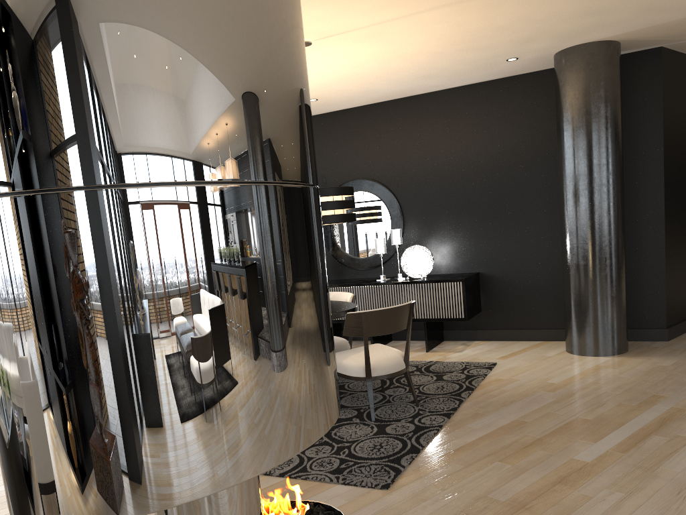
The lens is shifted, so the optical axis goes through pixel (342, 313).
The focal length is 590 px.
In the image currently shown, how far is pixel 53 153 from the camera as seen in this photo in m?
0.98

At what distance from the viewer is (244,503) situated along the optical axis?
1.40 metres

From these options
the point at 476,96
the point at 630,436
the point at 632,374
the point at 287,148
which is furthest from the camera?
the point at 476,96

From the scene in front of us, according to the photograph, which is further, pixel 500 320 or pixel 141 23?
pixel 500 320

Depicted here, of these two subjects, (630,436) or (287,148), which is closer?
(287,148)

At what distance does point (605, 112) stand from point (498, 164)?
1276 mm

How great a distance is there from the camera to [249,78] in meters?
1.18

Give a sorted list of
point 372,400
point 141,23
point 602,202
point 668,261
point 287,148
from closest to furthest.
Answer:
point 141,23
point 287,148
point 372,400
point 602,202
point 668,261

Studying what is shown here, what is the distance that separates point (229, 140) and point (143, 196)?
0.69ft

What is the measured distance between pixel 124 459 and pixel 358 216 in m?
6.11

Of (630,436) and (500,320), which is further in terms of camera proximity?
(500,320)

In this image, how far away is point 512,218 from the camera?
6211mm

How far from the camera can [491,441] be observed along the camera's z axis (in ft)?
11.9

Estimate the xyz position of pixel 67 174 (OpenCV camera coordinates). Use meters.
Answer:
(-0.46, -0.23, 0.98)

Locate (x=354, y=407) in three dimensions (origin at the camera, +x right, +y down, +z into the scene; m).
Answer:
(0.08, 0.71, 4.54)

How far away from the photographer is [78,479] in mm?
1050

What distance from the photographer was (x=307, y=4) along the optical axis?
3591 millimetres

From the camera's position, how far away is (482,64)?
5408 millimetres

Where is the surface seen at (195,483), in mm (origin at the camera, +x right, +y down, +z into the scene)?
(-280, 322, 1125)

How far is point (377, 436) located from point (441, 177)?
11.7 ft

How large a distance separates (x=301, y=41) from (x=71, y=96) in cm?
63

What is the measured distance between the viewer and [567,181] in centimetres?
534

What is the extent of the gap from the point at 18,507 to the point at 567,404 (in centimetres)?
380
